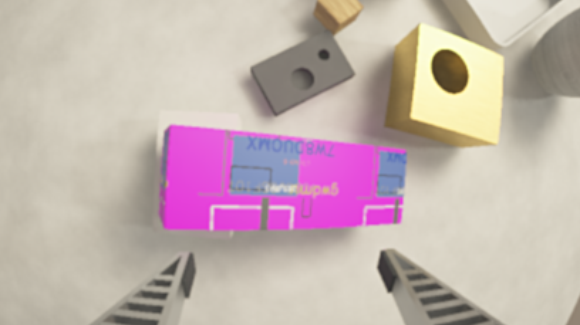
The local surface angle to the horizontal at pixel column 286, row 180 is 22 deg.
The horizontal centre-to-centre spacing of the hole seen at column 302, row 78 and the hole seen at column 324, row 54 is 1.1 inches.
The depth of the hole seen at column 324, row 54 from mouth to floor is 0.3 inches.
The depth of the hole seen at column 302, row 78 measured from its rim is 0.3 inches.
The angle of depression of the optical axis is 85 deg.
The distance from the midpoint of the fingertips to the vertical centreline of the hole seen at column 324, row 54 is 5.3 inches.
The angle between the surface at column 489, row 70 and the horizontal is 0 deg.
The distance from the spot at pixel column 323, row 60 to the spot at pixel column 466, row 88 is 4.8 inches.
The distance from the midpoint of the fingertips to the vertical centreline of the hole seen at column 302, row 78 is 4.3 inches.
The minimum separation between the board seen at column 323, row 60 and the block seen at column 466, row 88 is 1.4 inches.
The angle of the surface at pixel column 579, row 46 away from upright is 1 deg.
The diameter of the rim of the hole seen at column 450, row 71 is 1.5 inches.
